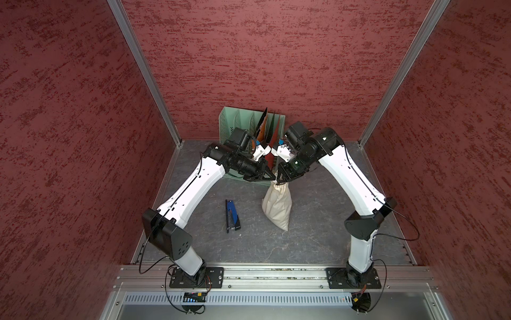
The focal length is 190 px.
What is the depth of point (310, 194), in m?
0.999
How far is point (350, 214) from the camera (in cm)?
93.6
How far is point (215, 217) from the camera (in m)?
0.916
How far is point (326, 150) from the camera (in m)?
0.479
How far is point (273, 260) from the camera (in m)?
0.800
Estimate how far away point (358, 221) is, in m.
0.492
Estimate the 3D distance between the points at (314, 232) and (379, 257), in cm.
28.0
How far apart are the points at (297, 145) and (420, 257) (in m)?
0.772
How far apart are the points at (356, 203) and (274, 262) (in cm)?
47.9
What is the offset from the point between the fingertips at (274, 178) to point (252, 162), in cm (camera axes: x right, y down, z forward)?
-7.8, -6.2, -6.9
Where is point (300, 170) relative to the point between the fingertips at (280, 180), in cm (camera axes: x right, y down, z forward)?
5.5, -4.1, -10.1
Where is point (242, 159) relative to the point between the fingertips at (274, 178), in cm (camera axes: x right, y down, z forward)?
-10.7, -7.3, -9.0
